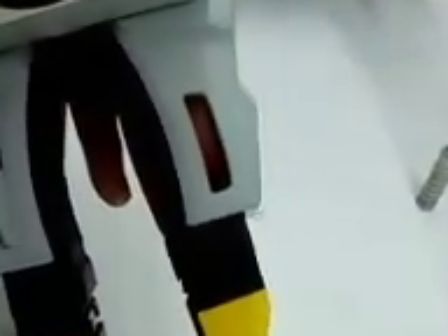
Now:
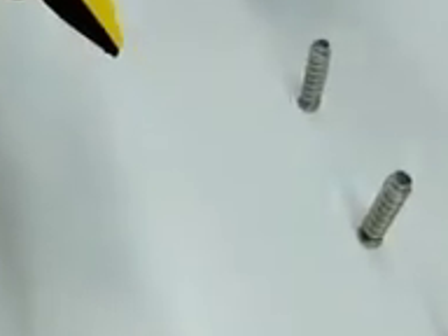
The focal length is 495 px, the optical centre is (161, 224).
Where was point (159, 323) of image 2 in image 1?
out of view
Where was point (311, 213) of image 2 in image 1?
[425, 320]
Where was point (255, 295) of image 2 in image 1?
out of view
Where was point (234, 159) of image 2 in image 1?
[357, 257]
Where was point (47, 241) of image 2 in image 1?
[172, 326]
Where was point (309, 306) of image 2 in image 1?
out of view
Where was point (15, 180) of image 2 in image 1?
[137, 254]
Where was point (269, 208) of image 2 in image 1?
[388, 313]
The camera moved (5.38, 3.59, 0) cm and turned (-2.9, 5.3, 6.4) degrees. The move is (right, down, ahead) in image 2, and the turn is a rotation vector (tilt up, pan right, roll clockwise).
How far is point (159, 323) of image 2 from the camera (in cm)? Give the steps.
Match in image 1: out of view, so can't triangulate
Estimated depth ≈ 25.9 cm
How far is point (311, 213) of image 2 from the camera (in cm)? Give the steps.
Match in image 1: (425, 320)
Lens distortion: too large to triangulate
Estimated depth ≈ 29.4 cm
